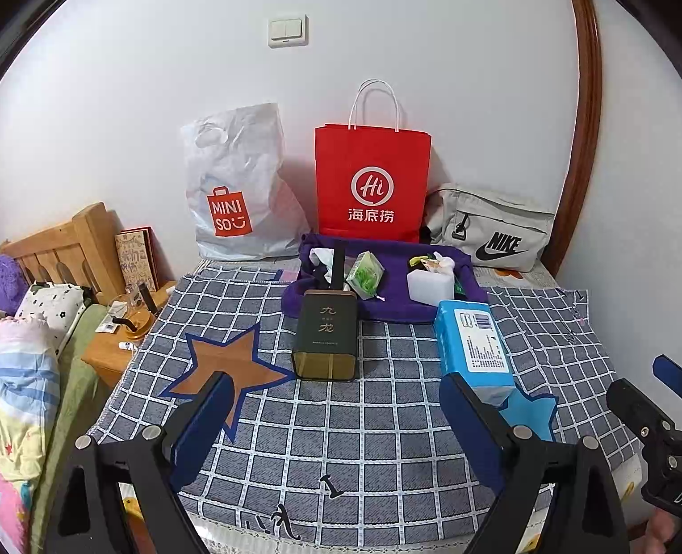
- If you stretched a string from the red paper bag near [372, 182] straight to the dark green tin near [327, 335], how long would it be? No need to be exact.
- ~334 millimeters
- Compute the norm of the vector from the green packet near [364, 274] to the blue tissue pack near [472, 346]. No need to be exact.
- The distance is about 213 millimeters.
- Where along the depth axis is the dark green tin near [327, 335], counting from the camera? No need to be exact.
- 334 millimeters from the camera.
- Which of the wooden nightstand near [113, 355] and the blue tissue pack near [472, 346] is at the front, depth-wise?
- That would be the blue tissue pack.
